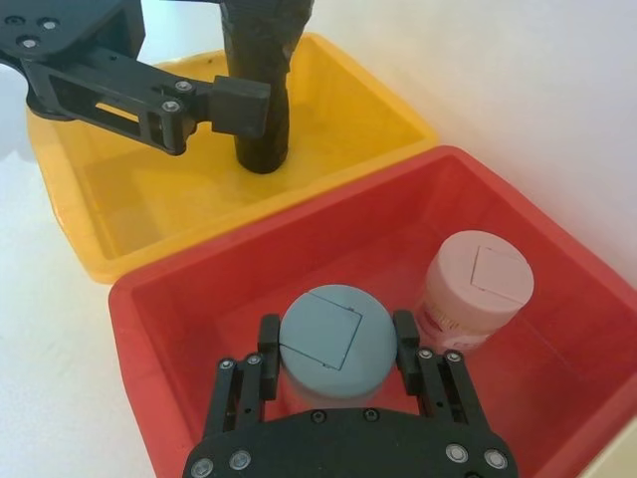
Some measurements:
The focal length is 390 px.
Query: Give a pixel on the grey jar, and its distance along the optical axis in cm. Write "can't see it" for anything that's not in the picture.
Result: (336, 342), 16 centimetres
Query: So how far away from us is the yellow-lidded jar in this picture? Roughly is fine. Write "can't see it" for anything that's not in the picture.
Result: can't see it
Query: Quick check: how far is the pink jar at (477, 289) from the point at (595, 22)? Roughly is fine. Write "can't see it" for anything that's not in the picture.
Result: 17 centimetres
